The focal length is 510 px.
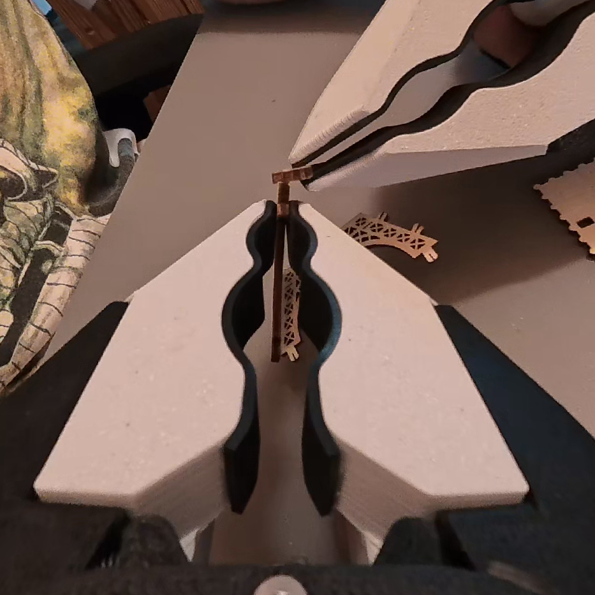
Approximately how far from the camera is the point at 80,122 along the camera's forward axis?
1.068ft

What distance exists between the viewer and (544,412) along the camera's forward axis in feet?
0.26

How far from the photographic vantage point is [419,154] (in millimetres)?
133

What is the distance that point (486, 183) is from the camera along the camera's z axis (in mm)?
198

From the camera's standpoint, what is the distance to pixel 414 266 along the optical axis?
0.19 m

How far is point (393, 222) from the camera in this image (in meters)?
0.21

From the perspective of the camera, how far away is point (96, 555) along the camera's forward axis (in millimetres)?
60

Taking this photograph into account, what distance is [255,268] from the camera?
0.338 ft
